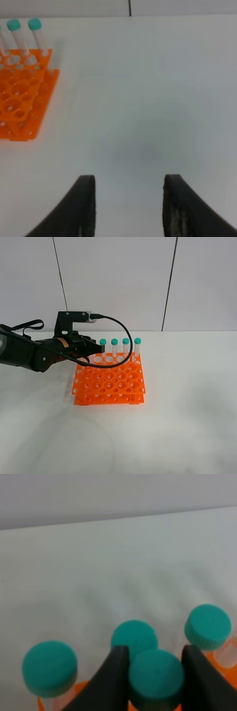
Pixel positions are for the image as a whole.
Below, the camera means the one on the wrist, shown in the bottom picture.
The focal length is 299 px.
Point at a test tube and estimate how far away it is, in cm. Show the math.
Location: (155, 670)
Edges: (129, 679), (183, 679)
Apparent span = 183 − 129 = 54 px
Actual span ≈ 1.9 cm
Depth = focal length × actual span ÷ apparent span = 299 × 1.9 ÷ 54 = 10.5 cm
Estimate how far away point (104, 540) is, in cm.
31.3
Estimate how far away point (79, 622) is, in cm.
24.8
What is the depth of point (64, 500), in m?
0.314
